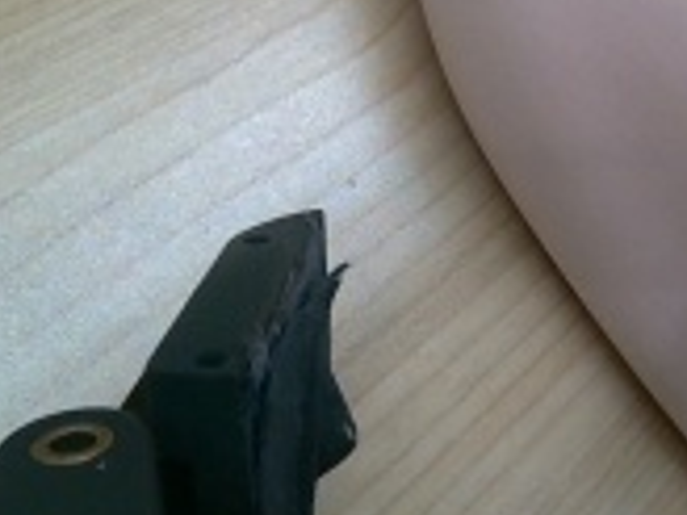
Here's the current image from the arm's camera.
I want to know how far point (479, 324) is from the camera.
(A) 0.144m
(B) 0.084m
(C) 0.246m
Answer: A
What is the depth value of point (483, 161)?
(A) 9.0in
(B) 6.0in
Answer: B
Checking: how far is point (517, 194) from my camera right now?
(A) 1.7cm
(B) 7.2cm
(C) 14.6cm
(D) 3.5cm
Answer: C
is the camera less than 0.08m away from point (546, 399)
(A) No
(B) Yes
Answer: A
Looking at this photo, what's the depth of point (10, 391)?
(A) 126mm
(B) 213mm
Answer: A
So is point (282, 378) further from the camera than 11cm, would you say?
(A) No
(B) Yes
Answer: A
